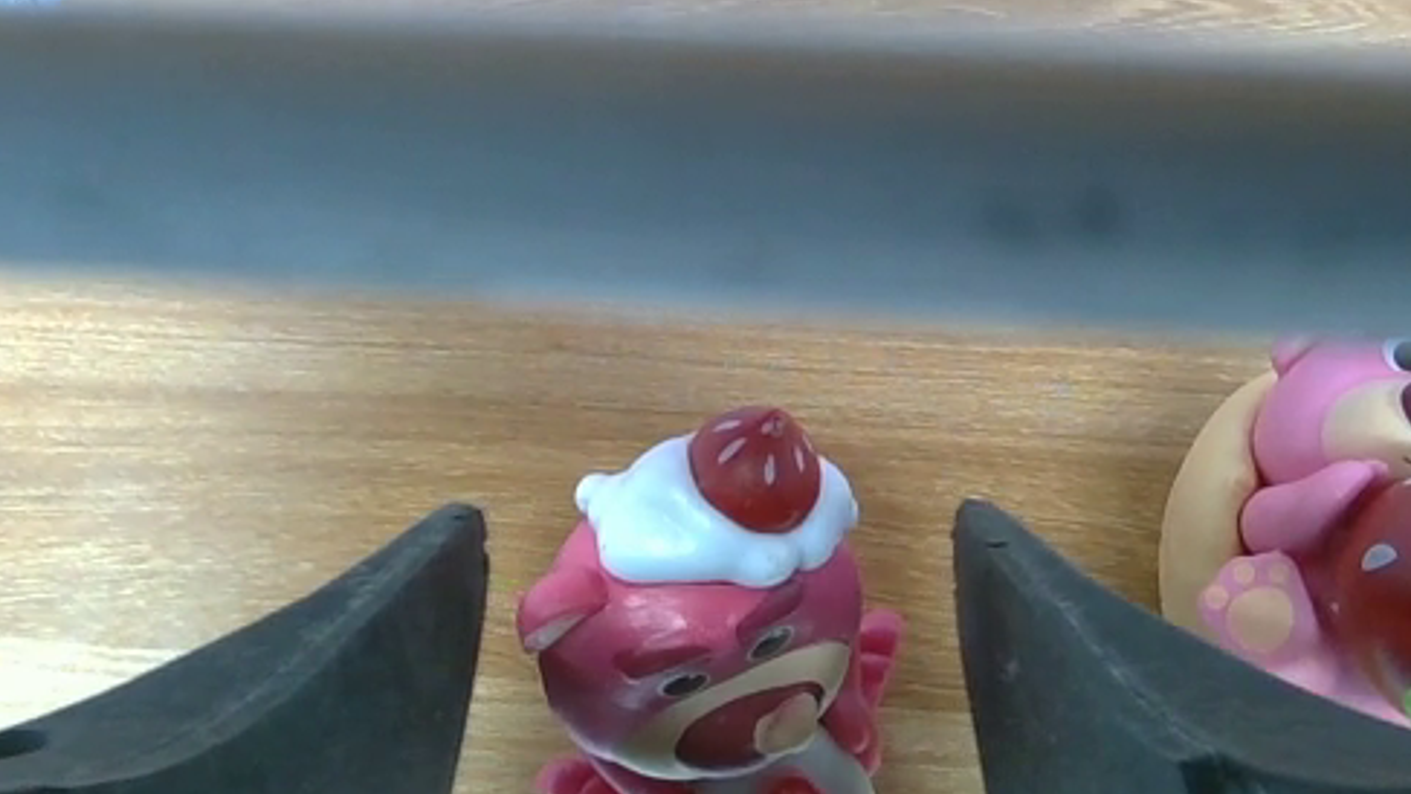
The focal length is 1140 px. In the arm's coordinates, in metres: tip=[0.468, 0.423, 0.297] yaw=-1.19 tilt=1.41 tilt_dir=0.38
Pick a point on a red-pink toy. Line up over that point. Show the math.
Red-pink toy: pixel (708, 644)
Spot straight below the gripper: (724, 587)
Offset right in the picture ≈ 0.001 m
Offset up in the picture ≈ -0.025 m
Picture right, in the arm's axes = (cos(yaw), sin(yaw)) = (cos(-1.19), sin(-1.19)) = (0.372, -0.928)
Picture up, in the arm's axes = (-sin(yaw), cos(yaw)) = (0.928, 0.372)
Move = offset right × picture right + offset up × picture up = 0.001 × (0.372, -0.928) + (-0.025) × (0.928, 0.372) = (-0.023, -0.010) m
Target = tip + move = (0.468, 0.423) + (-0.023, -0.010) = (0.445, 0.413) m
Length of the move = √((-0.023)² + (-0.010)²) = 0.025 m
Lined up before moving (within 0.02 m)? 0.025 ≥ 0.02, so no
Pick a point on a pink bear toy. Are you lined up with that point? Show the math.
Pink bear toy: pixel (1357, 415)
Spot straight below the gripper: (724, 587)
Offset right in the picture ≈ 0.080 m
Offset up in the picture ≈ 0.008 m
Picture right, in the arm's axes = (cos(yaw), sin(yaw)) = (cos(-1.19), sin(-1.19)) = (0.372, -0.928)
Picture up, in the arm's axes = (-sin(yaw), cos(yaw)) = (0.928, 0.372)
Move = offset right × picture right + offset up × picture up = 0.080 × (0.372, -0.928) + 0.008 × (0.928, 0.372) = (0.037, -0.071) m
Target = tip + move = (0.468, 0.423) + (0.037, -0.071) = (0.505, 0.352) m
Length of the move = √(0.037² + (-0.071)²) = 0.080 m
Lined up (within 0.02 m)? 0.080 ≥ 0.02, so no
